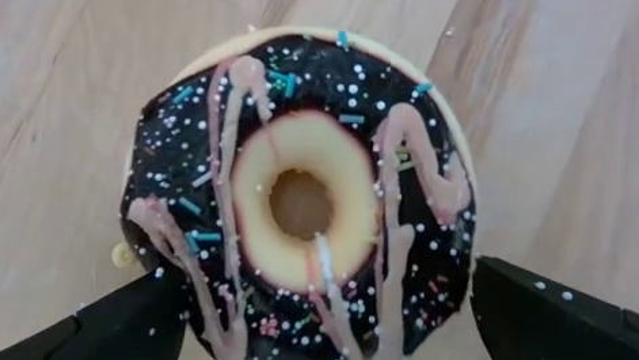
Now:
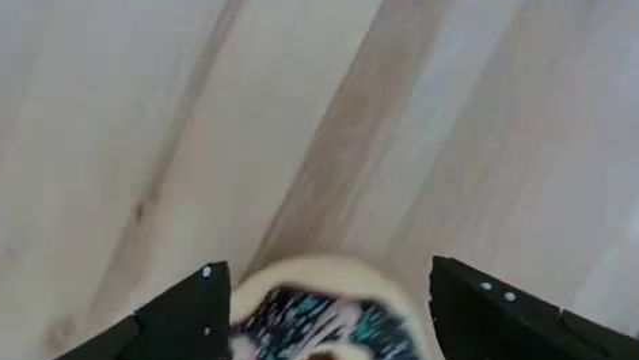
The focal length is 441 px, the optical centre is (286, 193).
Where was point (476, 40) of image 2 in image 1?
[504, 218]
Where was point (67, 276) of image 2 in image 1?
out of view
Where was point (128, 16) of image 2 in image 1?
[71, 216]
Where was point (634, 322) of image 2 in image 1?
out of view
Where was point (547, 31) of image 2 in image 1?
[597, 202]
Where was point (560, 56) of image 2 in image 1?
[622, 231]
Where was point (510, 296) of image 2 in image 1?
on the gripper
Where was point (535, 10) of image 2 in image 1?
[575, 177]
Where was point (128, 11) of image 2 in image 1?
[71, 210]
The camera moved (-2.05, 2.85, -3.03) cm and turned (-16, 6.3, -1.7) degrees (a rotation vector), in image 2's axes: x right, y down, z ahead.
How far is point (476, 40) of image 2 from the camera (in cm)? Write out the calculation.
Same point in image 1: (504, 218)
Lens distortion: small
Corrected for the turn = (504, 218) rotated by (16, -6.3, 1.7) degrees = (451, 101)
Disparity in y = 101 - 40 = 61 px
Pixels from centre = 101 - 193 = -92 px
Depth = (focal length × move down - pixels from centre × move ahead) / disparity = (441 × 2.85 - (-92) × (-3.03)) / 61 = (1256.85 - 278.76) / 61 = 978.09 / 61 = 16.0 cm
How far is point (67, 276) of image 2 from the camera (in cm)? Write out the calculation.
Same point in image 1: out of view, so can't triangulate
Estimated depth ≈ 15.9 cm
